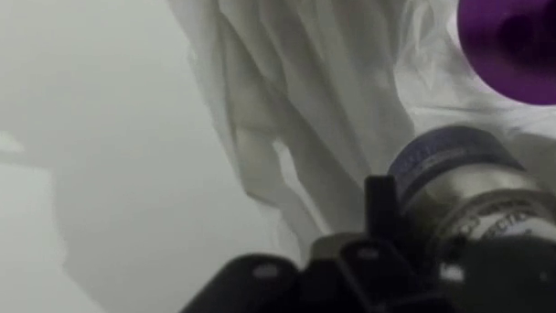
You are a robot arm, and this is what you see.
### How far from the camera would you say the point at <384, 144> is? Measure in millimeters. Just the number.
248

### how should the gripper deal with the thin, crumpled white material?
move it gently and watch that it doesn't snag on the fingers.

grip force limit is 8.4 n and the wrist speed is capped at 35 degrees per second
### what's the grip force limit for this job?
the grip force limit is 8.4 n.

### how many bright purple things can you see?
there's one bright purple thing.

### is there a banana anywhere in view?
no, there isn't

### Tell me how far into the scene the small labelled jar seen at <497, 241> sits, measured from the camera. Measure in millimeters. Just the number.
132

### Now find how far the spot seen at <550, 14> is from the small labelled jar seen at <497, 241>. Measure in millimeters. Just the number.
63

